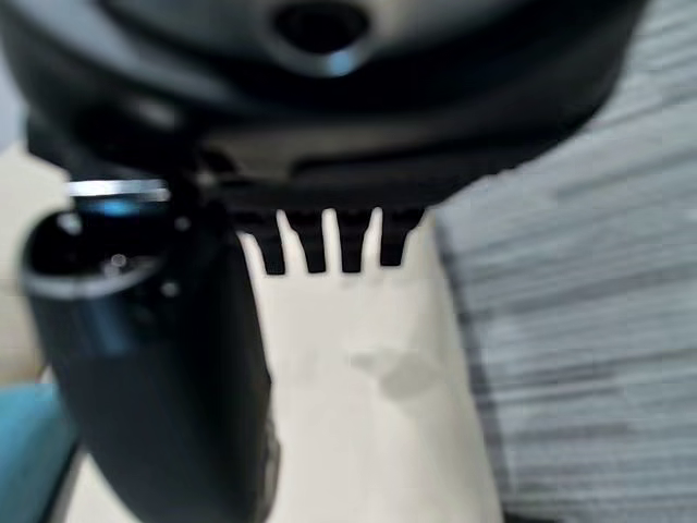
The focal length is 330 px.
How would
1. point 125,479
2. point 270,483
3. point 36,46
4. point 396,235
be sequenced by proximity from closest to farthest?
1. point 36,46
2. point 125,479
3. point 270,483
4. point 396,235

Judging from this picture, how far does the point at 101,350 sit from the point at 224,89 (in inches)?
1.64

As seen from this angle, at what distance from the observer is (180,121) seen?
47 mm

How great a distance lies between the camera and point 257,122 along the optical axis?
49 mm

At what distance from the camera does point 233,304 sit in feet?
0.218

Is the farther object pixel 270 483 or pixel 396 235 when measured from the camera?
pixel 396 235

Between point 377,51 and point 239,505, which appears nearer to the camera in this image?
point 377,51

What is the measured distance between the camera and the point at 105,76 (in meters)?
0.043

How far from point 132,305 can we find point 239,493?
0.177 ft

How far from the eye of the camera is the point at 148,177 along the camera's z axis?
0.055 m

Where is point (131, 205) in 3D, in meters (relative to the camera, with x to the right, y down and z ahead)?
(-0.035, -0.011, 0.053)

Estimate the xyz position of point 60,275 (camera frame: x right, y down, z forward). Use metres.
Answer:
(-0.044, 0.000, 0.050)

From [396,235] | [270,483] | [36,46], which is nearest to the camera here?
[36,46]

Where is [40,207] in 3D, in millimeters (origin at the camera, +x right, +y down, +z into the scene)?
(-378, -81, 401)

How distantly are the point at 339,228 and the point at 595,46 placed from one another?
0.274 feet

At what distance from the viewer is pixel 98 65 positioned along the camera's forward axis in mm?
42

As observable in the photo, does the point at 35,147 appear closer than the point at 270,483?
Yes

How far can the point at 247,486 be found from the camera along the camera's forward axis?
3.06 inches

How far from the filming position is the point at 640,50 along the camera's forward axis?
0.716 metres

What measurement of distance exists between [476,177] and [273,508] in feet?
0.346

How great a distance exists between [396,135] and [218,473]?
0.075 metres

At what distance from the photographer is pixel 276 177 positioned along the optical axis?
6.1 centimetres
